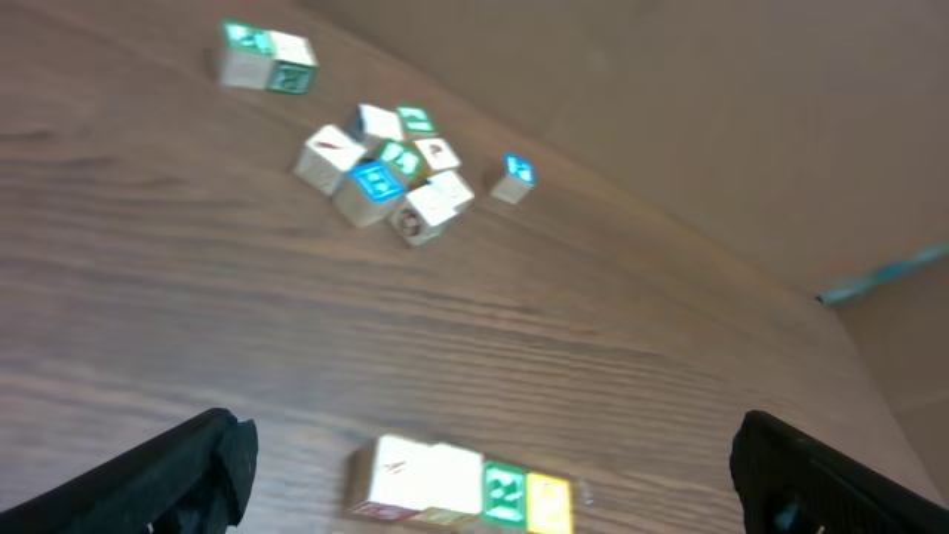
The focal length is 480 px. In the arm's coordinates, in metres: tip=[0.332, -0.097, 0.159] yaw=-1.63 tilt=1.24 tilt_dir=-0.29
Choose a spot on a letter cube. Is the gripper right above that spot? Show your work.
Letter cube: pixel (366, 195)
Spot straight below the gripper: below the image
Offset right in the image ≈ 0.005 m
Offset up in the image ≈ 0.205 m
Image right, in the arm's axes = (cos(yaw), sin(yaw)) = (cos(-1.63), sin(-1.63)) = (-0.059, -0.998)
Image up, in the arm's axes = (-sin(yaw), cos(yaw)) = (0.998, -0.059)
Move = offset right × image right + offset up × image up = 0.005 × (-0.059, -0.998) + 0.205 × (0.998, -0.059) = (0.204, -0.017) m
Target = tip + move = (0.332, -0.097) + (0.204, -0.017) = (0.536, -0.114) m
Length of the move = √(0.204² + (-0.017)²) = 0.205 m
Lined up (within 0.02 m)? 0.205 ≥ 0.02, so no
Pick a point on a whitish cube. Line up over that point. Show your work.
Whitish cube: pixel (331, 155)
Spot straight below the gripper: below the image
Offset right in the image ≈ -0.024 m
Offset up in the image ≈ 0.224 m
Image right, in the arm's axes = (cos(yaw), sin(yaw)) = (cos(-1.63), sin(-1.63)) = (-0.059, -0.998)
Image up, in the arm's axes = (-sin(yaw), cos(yaw)) = (0.998, -0.059)
Move = offset right × image right + offset up × image up = -0.024 × (-0.059, -0.998) + 0.224 × (0.998, -0.059) = (0.225, 0.011) m
Target = tip + move = (0.332, -0.097) + (0.225, 0.011) = (0.557, -0.086) m
Length of the move = √(0.225² + 0.011²) = 0.225 m
Lined up before moving (within 0.02 m)? 0.225 ≥ 0.02, so no
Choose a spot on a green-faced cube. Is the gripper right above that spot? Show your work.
Green-faced cube: pixel (294, 58)
Spot straight below the gripper: below the image
Offset right in the image ≈ -0.070 m
Offset up in the image ≈ 0.302 m
Image right, in the arm's axes = (cos(yaw), sin(yaw)) = (cos(-1.63), sin(-1.63)) = (-0.059, -0.998)
Image up, in the arm's axes = (-sin(yaw), cos(yaw)) = (0.998, -0.059)
Move = offset right × image right + offset up × image up = -0.070 × (-0.059, -0.998) + 0.302 × (0.998, -0.059) = (0.306, 0.052) m
Target = tip + move = (0.332, -0.097) + (0.306, 0.052) = (0.638, -0.045) m
Length of the move = √(0.306² + 0.052²) = 0.310 m
Lined up (within 0.02 m)? 0.310 ≥ 0.02, so no
